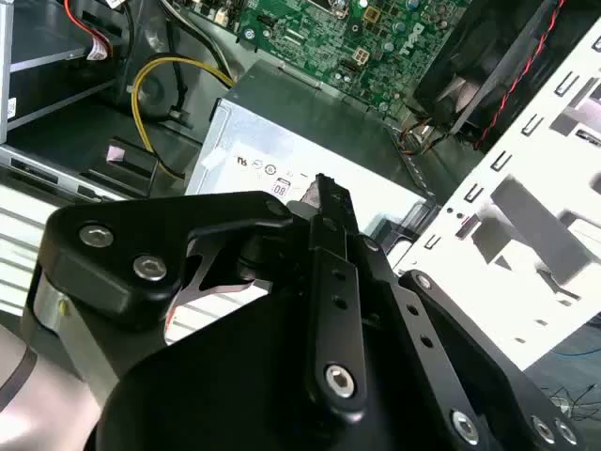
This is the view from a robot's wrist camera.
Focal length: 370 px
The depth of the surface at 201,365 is 64 mm.
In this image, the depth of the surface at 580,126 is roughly 323 mm.
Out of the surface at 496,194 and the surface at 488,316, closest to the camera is the surface at 496,194.
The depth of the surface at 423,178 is 256 mm.
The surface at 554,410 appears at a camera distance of 87 mm.
